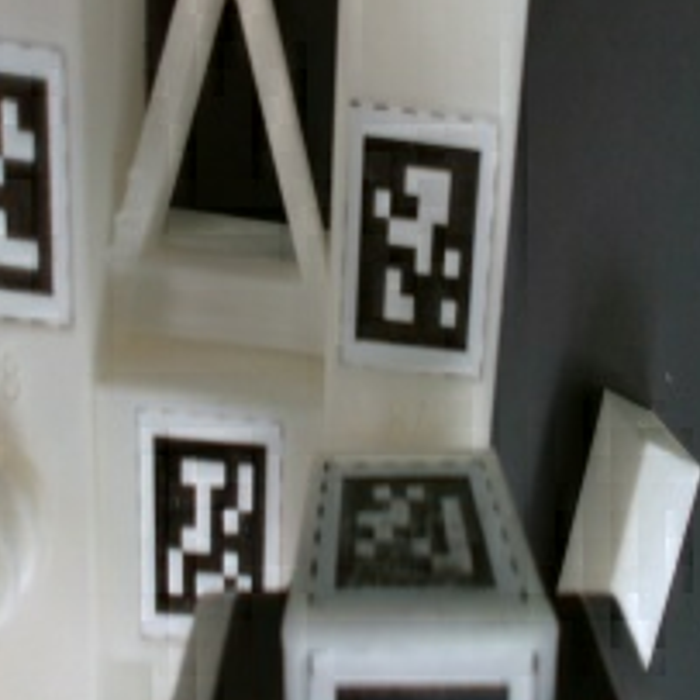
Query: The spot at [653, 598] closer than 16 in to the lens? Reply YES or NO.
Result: YES.
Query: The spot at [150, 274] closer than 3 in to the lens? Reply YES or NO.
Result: NO.
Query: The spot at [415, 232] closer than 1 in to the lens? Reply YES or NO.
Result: NO.
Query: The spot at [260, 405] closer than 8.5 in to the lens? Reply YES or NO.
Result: YES.
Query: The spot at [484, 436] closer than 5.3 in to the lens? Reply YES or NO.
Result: YES.
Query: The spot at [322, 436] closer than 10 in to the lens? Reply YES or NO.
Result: YES.
